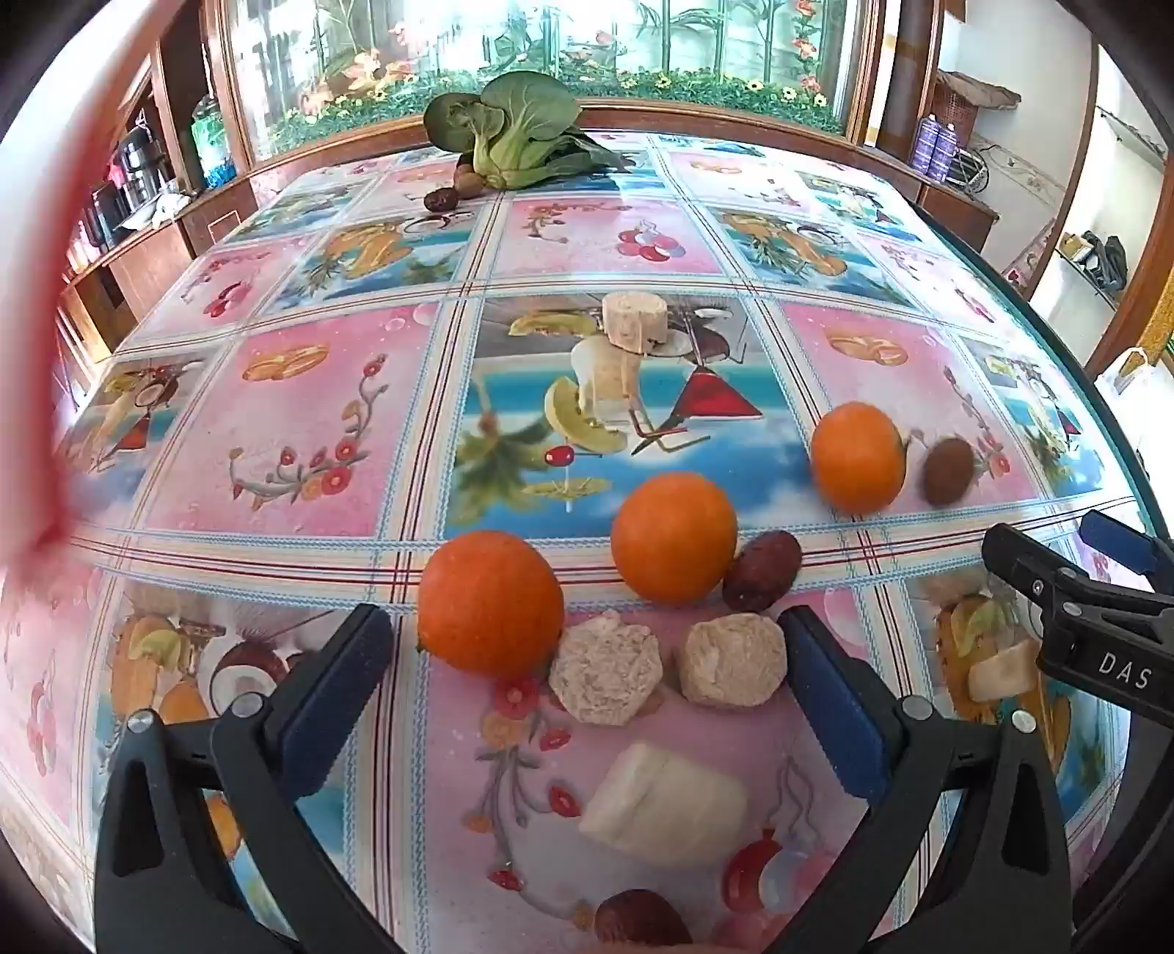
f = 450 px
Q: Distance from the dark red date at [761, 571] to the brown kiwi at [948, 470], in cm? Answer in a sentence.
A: distance from the brown kiwi at [948, 470] to the dark red date at [761, 571] is roughly 9.9 cm
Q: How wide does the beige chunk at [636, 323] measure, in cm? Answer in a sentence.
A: The beige chunk at [636, 323] measures 2.5 cm across.
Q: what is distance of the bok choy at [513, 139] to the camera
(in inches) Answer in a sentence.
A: The depth of the bok choy at [513, 139] is 10.2 in.
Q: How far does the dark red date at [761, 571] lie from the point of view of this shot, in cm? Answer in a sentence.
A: Measured from the camera, the dark red date at [761, 571] is 10.2 cm away.
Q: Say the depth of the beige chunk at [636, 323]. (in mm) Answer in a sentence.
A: The range from the camera to the beige chunk at [636, 323] is 159 mm.
